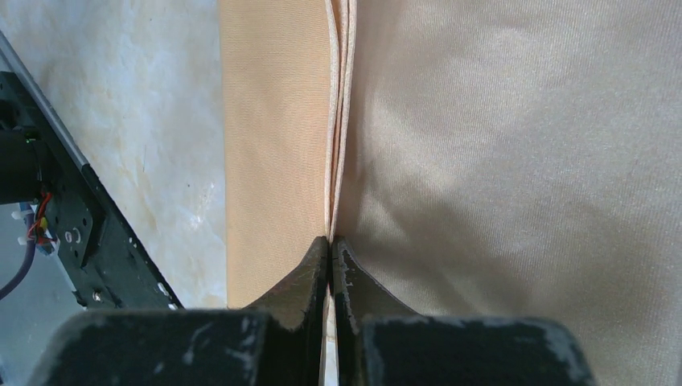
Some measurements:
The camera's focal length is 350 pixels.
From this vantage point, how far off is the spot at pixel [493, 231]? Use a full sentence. Seen from the camera, the spot at pixel [493, 231] lies at a depth of 11.8 centimeters.
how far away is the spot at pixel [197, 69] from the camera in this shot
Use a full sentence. Seen from the camera, the spot at pixel [197, 69] lies at a depth of 18.8 centimeters.
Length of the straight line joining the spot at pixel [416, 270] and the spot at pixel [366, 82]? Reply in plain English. Straight-line distance, the spot at pixel [416, 270] to the spot at pixel [366, 82]: 7.5 centimeters.
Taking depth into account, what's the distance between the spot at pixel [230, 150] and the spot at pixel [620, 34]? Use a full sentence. The distance separating the spot at pixel [230, 150] and the spot at pixel [620, 34] is roughly 16.1 centimeters.
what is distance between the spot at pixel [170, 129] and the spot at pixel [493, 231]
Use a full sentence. The distance from the spot at pixel [170, 129] to the spot at pixel [493, 231] is 18.8 centimeters.
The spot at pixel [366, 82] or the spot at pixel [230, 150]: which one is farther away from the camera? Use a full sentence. Comparing how far the spot at pixel [366, 82] and the spot at pixel [230, 150] are from the camera, the farther is the spot at pixel [230, 150].
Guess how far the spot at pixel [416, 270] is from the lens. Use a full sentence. From the viewpoint of this photo, the spot at pixel [416, 270] is 13.5 centimeters away.
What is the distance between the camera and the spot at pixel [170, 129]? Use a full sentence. Judging by eye, the spot at pixel [170, 129] is 21.0 centimeters from the camera.
